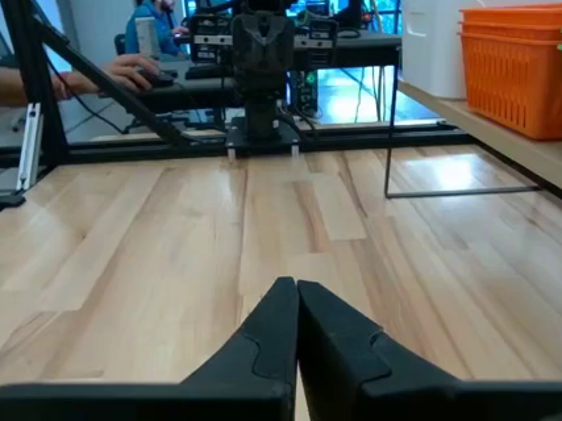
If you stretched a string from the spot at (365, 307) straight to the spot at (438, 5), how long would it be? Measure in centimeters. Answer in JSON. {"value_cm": 25.5}
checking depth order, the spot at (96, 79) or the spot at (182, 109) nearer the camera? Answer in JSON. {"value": "spot at (96, 79)"}
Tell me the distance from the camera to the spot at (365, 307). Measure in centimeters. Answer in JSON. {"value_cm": 35.9}
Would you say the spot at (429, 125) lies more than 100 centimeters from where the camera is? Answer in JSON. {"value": false}
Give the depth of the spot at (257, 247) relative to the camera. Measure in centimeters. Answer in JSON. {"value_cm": 45.2}
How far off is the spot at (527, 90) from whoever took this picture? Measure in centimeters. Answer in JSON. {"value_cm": 25.6}
